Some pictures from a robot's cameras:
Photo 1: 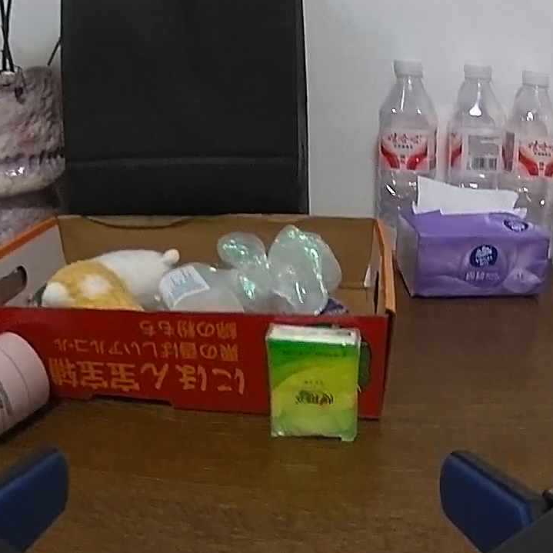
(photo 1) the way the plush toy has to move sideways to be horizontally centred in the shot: right.
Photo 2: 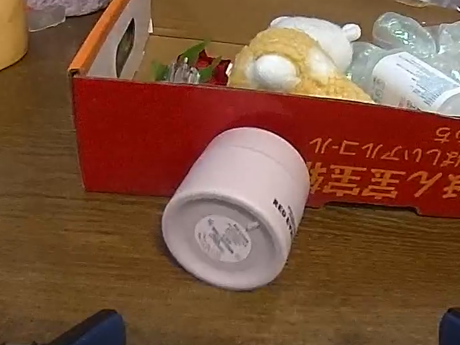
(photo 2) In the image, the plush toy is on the right.
